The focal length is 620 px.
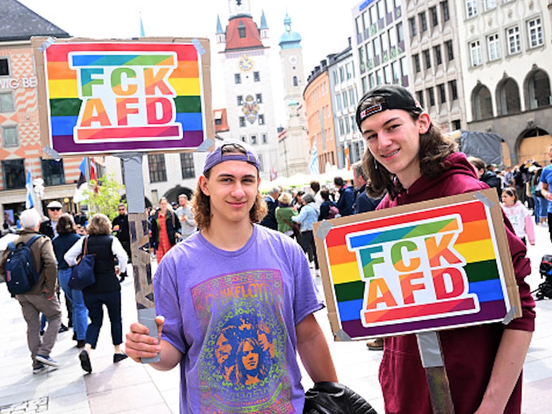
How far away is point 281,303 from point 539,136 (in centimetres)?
3998

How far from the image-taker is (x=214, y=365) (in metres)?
2.30

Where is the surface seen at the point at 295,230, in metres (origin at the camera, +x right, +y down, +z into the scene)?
(0.43, 0.53, 13.98)

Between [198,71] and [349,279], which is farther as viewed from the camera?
[198,71]

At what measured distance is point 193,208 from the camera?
8.82 ft

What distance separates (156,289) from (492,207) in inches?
50.5

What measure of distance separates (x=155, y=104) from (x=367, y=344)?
5276 millimetres

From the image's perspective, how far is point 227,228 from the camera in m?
2.49

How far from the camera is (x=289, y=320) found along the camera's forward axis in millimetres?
2469

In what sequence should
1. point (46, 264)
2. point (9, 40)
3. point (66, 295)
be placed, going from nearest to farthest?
1. point (46, 264)
2. point (66, 295)
3. point (9, 40)

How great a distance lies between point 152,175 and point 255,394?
6725cm

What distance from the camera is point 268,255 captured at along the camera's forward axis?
97.9 inches

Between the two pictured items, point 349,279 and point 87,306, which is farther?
point 87,306

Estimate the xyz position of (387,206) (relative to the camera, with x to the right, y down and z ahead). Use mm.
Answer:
(451, -1, 2528)

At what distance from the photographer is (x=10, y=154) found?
173 feet

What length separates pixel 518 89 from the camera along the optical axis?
39533 millimetres

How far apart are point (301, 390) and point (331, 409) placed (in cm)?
16

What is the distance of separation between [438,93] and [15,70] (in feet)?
113

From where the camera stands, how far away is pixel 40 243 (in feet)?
25.7

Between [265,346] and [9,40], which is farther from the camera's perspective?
[9,40]

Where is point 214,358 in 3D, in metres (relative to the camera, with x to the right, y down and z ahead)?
(-0.23, 0.56, 2.30)

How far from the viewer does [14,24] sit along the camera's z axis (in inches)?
2130

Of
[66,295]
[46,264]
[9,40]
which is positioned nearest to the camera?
[46,264]
